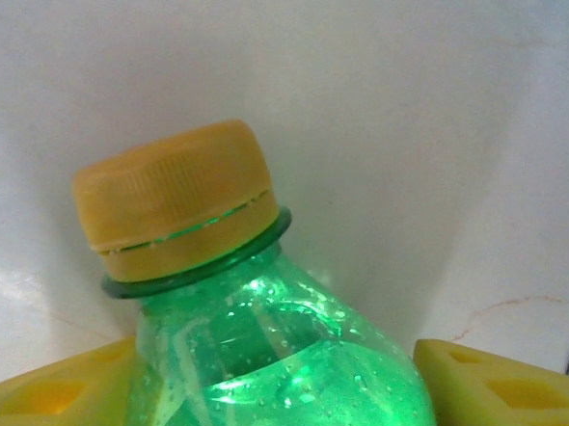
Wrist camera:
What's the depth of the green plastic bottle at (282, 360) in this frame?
About 70mm.

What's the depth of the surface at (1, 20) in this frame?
About 65mm.

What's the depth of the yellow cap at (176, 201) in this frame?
About 68mm.

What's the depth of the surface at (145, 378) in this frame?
About 74mm.

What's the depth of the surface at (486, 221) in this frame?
About 107mm.

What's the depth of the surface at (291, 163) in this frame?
About 87mm.

